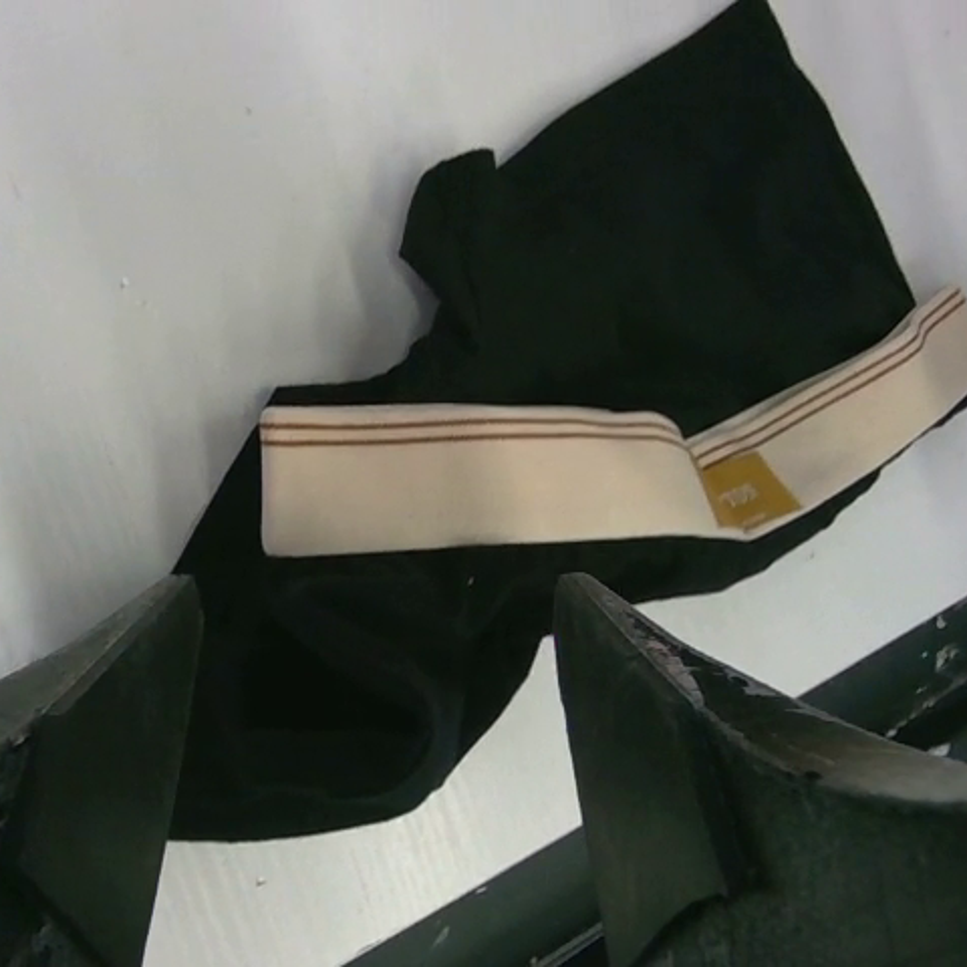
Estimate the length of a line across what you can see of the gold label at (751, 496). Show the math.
Real size ≈ 2.3 cm
Endpoints: (735, 455), (762, 523)
Size in pixels = √((762 − 735)² + (523 − 455)²) = 73 px
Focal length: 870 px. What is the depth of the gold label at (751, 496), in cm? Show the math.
Distance = focal length × real size ÷ size in pixels = 870 × 2.3 ÷ 73 = 27.4 cm
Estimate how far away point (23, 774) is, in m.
0.08
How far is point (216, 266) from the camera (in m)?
0.23
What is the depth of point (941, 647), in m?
0.34
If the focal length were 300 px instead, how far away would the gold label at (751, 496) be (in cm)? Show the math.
Distance = focal length × real size ÷ size in pixels = 300 × 2.3 ÷ 73 = 9.5 cm
